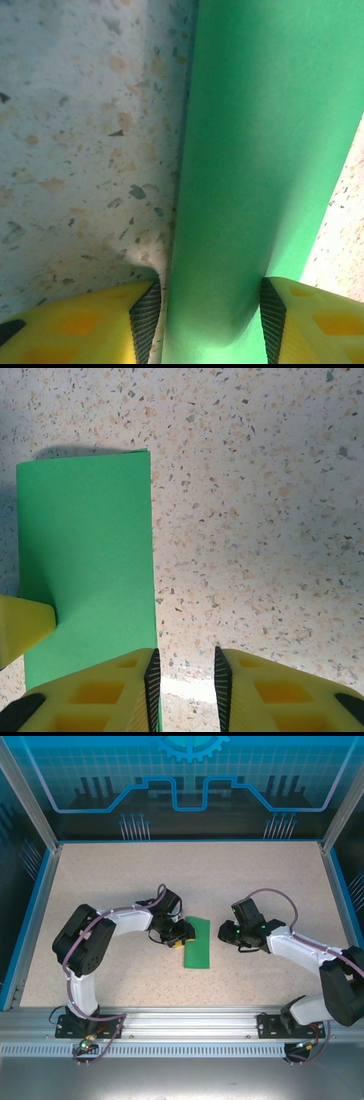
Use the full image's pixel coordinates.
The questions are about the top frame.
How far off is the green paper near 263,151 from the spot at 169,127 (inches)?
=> 0.9 inches.
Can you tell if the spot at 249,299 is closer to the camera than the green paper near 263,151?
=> Nope.
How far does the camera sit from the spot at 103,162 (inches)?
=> 2.6 inches.
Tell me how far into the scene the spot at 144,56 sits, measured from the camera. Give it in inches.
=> 2.4 inches.
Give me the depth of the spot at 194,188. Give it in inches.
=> 2.9 inches.
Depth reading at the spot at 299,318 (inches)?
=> 2.4 inches.
